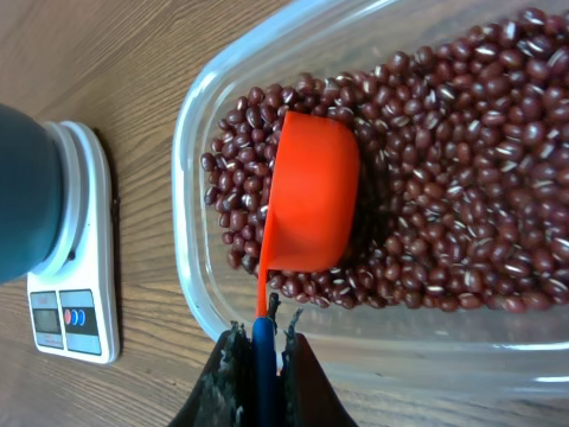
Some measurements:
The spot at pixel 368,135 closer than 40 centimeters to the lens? yes
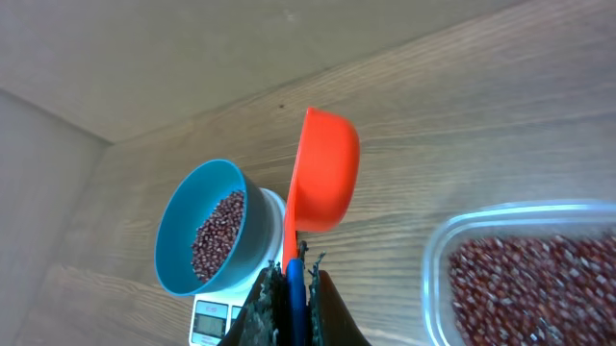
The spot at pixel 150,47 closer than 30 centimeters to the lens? no
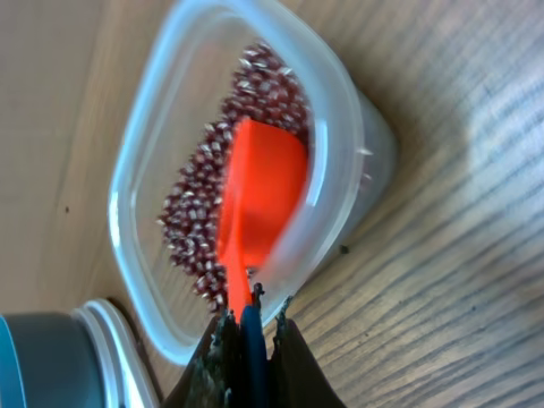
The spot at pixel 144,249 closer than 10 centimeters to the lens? no
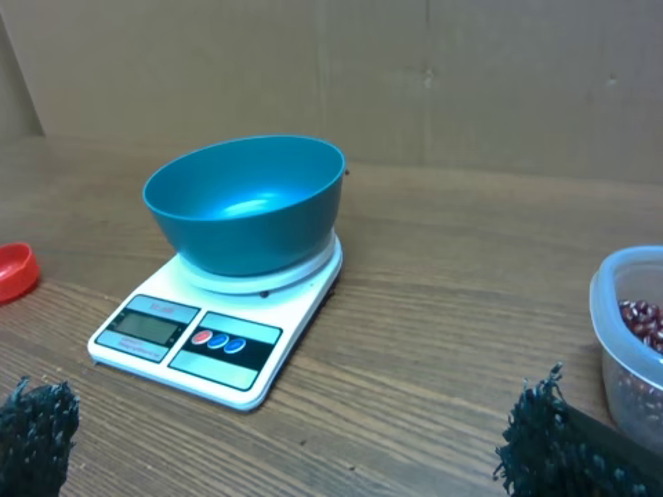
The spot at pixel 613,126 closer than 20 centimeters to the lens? no
